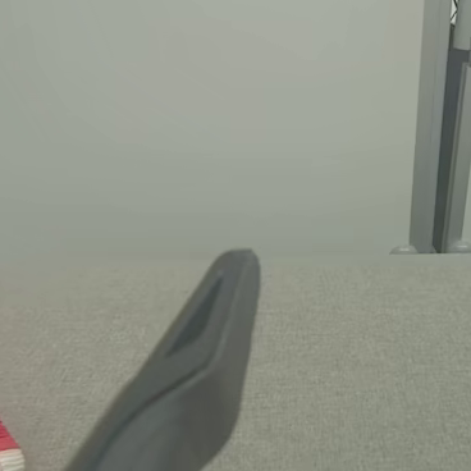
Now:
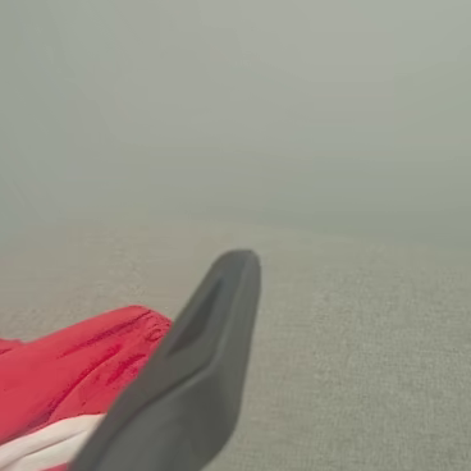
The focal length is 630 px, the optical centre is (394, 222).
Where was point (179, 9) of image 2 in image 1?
[12, 29]
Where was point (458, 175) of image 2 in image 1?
[341, 177]
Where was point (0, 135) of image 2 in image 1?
out of view
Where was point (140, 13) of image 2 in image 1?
out of view
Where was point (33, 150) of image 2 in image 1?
out of view
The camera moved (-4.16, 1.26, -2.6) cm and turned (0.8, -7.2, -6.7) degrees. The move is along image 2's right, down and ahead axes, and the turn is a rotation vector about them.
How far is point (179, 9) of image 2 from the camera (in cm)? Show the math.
In image 1: (12, 29)
Lens distortion: too large to triangulate
Depth ≈ 69.9 cm
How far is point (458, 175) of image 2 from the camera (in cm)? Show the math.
In image 1: (341, 177)
Lens distortion: small
Without the rotation = (341, 177) rotated by (-0.8, 7.2, 6.7) degrees = (425, 185)
Parallax in x = 425 − 458 = -33 px
Pixels from centre = 425 − 394 = 31 px
Depth = (focal length × move right − pixels from centre × move ahead) ÷ parallax = (630 × (-4.16) − 31 × (-2.6)) ÷ (-33) = (-2620.8 − (-80.6)) ÷ (-33) = -2540.2 ÷ (-33) = 77.0 cm
